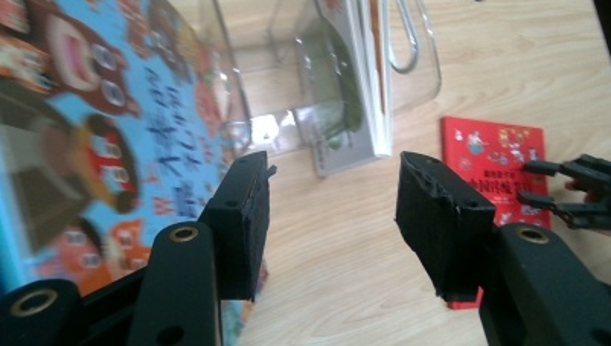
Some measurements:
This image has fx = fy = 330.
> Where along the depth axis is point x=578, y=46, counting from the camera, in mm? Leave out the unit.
553
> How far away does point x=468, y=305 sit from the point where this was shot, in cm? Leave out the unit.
42.0
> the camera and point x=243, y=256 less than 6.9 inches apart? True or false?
True
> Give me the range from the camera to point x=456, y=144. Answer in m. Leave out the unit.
0.438
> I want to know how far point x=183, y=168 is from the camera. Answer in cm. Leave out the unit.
21.1
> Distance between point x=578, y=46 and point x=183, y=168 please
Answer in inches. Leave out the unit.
26.2
